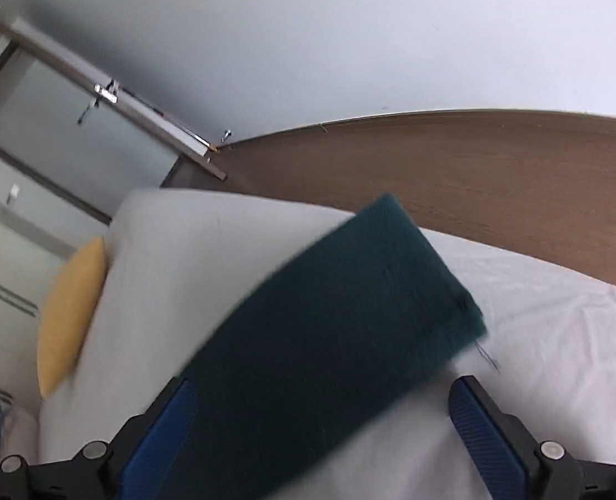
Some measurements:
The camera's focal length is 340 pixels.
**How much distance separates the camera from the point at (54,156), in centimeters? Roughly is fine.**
276 centimeters

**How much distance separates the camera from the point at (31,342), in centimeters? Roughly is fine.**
206 centimeters

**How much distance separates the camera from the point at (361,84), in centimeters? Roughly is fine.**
136 centimeters

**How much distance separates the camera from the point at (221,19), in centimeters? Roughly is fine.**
133 centimeters

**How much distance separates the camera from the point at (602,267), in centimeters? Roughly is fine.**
60 centimeters

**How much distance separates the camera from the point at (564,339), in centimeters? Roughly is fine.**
12 centimeters

